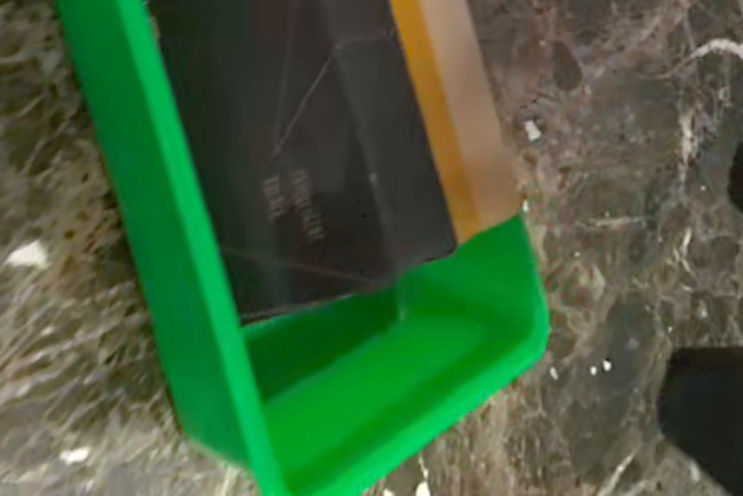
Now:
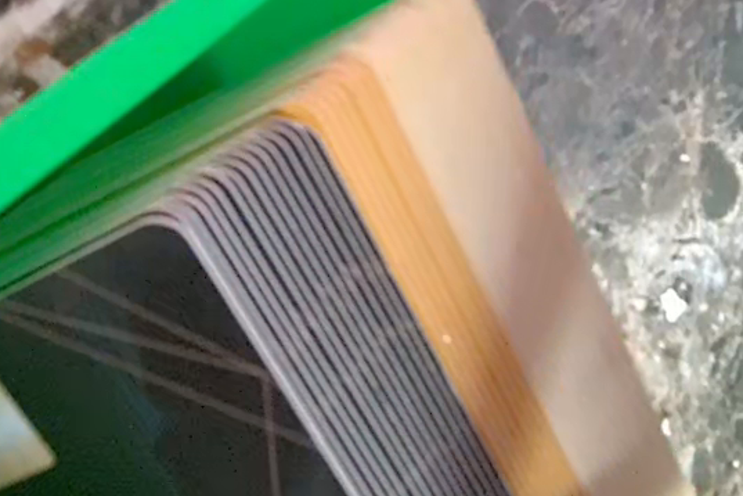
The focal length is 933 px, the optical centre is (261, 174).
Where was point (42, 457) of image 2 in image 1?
out of view
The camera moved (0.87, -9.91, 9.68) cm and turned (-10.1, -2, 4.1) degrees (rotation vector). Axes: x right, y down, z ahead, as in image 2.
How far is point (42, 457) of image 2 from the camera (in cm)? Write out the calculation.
In image 1: out of view, so can't triangulate
Estimated depth ~ 9.1 cm
